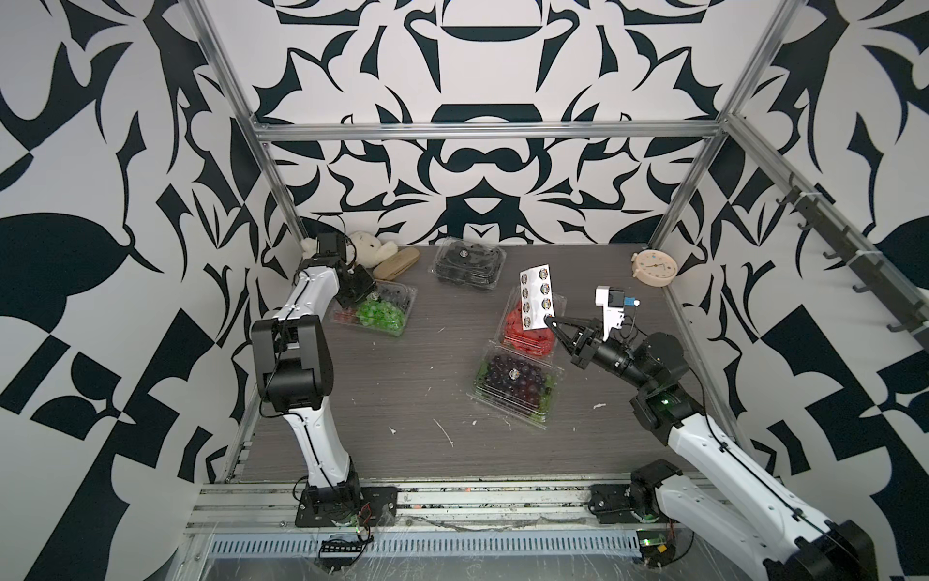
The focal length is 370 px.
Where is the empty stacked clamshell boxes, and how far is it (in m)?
(459, 258), 1.090 m
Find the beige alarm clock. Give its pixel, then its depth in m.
(651, 267), 1.139 m
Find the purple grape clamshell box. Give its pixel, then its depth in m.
(525, 388), 0.842 m
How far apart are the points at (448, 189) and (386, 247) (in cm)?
26.1
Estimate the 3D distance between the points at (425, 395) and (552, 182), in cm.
70.5
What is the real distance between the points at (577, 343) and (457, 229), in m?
0.681
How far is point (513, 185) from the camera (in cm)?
109.8
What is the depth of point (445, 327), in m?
1.030
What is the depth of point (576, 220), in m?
1.205
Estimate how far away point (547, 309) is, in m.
0.691
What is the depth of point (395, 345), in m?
1.003
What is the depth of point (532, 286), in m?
0.720
